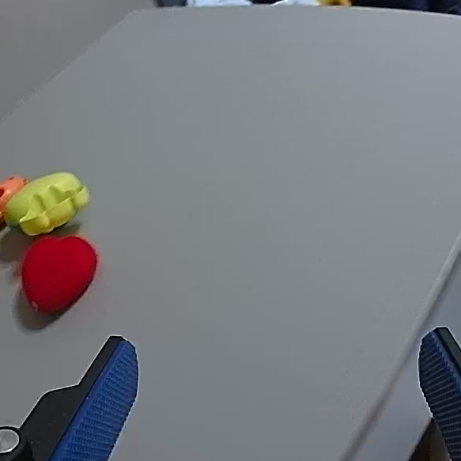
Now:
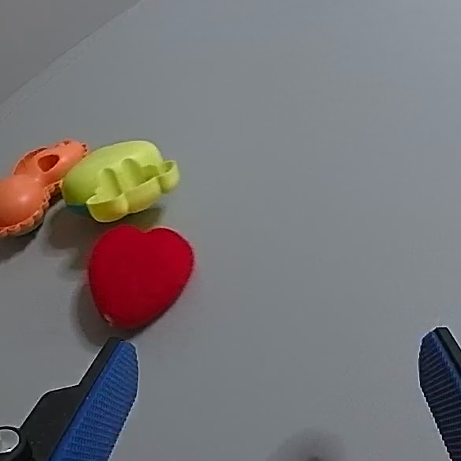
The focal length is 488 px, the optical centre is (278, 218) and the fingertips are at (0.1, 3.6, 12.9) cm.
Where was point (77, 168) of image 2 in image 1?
[16, 196]
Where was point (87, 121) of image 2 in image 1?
[30, 159]
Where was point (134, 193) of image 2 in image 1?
[53, 210]
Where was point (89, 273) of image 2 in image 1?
[23, 278]
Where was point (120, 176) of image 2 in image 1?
[45, 199]
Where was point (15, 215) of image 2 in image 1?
out of view
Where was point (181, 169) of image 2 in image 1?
[91, 191]
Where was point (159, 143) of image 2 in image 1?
[79, 173]
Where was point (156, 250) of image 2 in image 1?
[65, 252]
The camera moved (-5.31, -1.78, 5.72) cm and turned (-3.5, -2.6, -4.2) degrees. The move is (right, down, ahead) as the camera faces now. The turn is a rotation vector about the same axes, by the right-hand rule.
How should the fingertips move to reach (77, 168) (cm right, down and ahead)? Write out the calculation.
Match in image 1: (16, 196)
Lens distortion: too large to triangulate
Depth ≈ 22.7 cm
Right of the camera ≈ -10.0 cm
Down from the camera ≈ -2.5 cm
From the fingertips = (right, down, depth) − fingertips = (-10.0, -2.5, 22.7) − (0.1, 3.6, 12.9) = (-10.1, -6.1, 9.8) cm
If I closed now, would that point be between the fingertips? no
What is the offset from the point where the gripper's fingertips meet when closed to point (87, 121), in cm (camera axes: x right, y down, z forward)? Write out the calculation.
Match in image 1: (30, 159)
Lens distortion: too large to triangulate
Depth ≈ 32.5 cm
Right of the camera ≈ -13.7 cm
Down from the camera ≈ -6.9 cm
From the fingertips = (right, down, depth) − fingertips = (-13.7, -6.9, 32.5) − (0.1, 3.6, 12.9) = (-13.8, -10.5, 19.6) cm
If I closed now, would that point be between the fingertips? no
